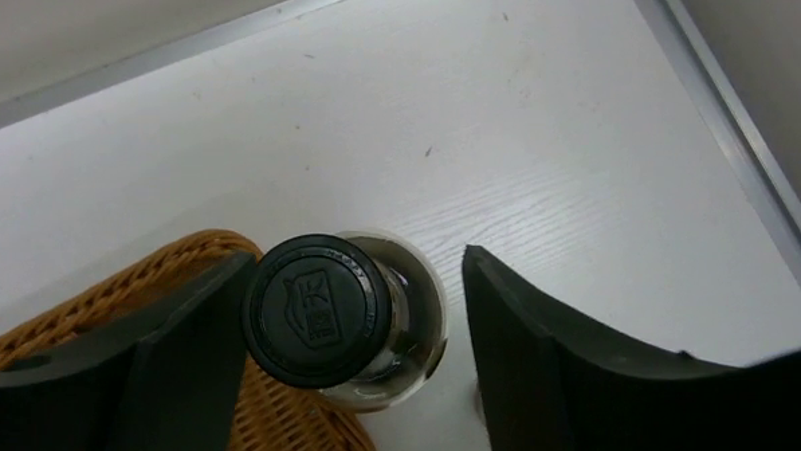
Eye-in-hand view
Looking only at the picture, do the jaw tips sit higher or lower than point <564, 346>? higher
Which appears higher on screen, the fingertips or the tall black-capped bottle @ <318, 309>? the fingertips
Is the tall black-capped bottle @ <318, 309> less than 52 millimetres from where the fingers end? yep
